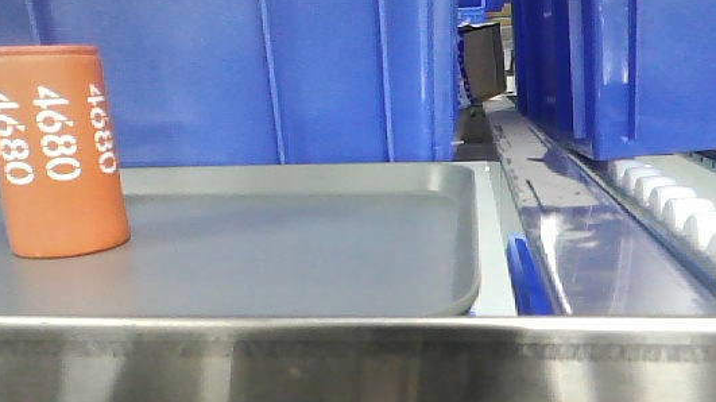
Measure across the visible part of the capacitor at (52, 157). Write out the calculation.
Physical span ≈ 8.2 cm
Opposite edges: (32, 47), (70, 257)
Span in pixels = √((70 − 32)² + (257 − 47)²) = 213 px
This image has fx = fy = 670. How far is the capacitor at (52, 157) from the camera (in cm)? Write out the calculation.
Distance = focal length × physical span / span in pixels = 670 × 8.2 / 213 = 25.8 cm
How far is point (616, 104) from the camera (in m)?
0.497
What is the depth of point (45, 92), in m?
0.254
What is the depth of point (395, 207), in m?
0.353
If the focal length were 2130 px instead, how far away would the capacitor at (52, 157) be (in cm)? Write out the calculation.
Distance = focal length × physical span / span in pixels = 2130 × 8.2 / 213 = 82.0 cm
